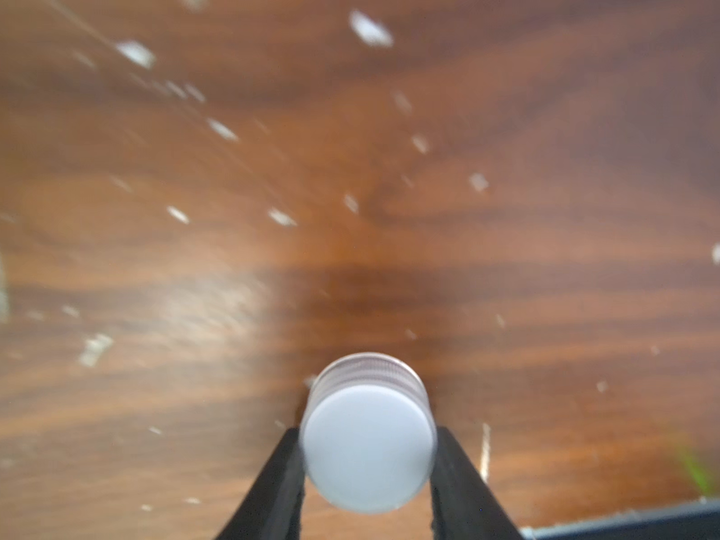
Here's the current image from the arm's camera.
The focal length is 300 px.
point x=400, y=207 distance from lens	8 cm.
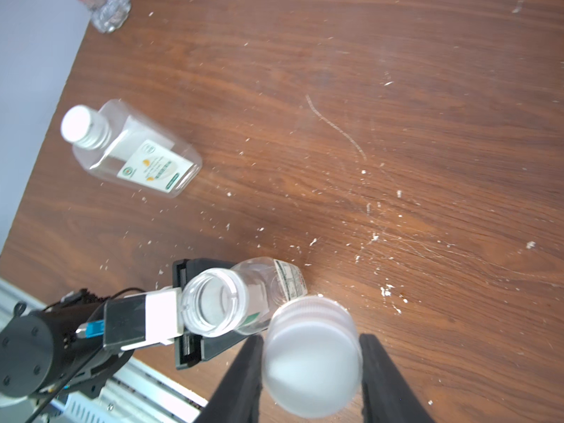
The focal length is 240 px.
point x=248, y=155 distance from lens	40 cm.
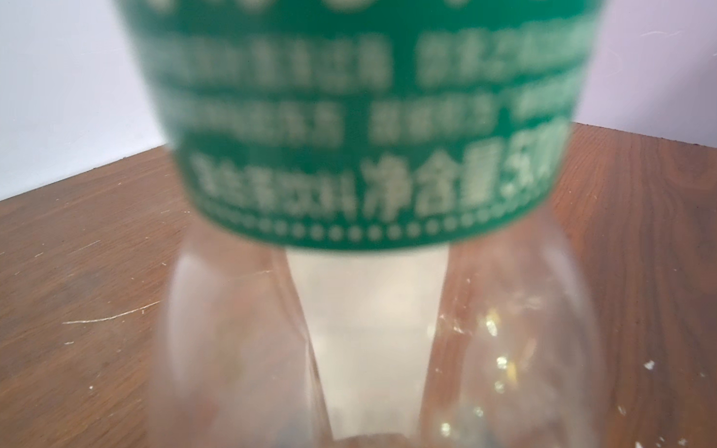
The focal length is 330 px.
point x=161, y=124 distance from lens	48 cm.
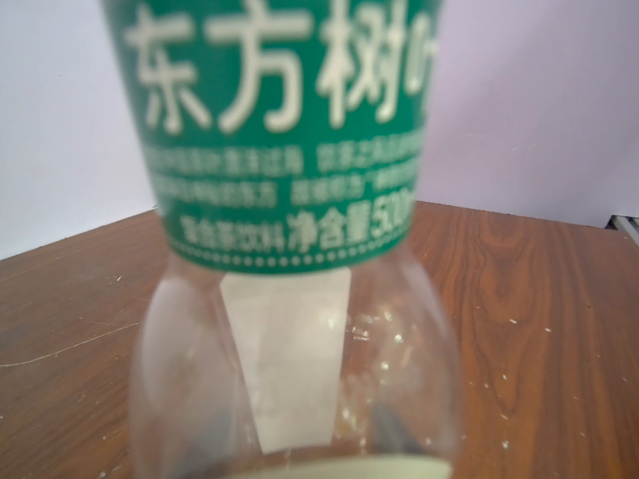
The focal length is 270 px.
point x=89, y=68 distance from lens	41 cm.
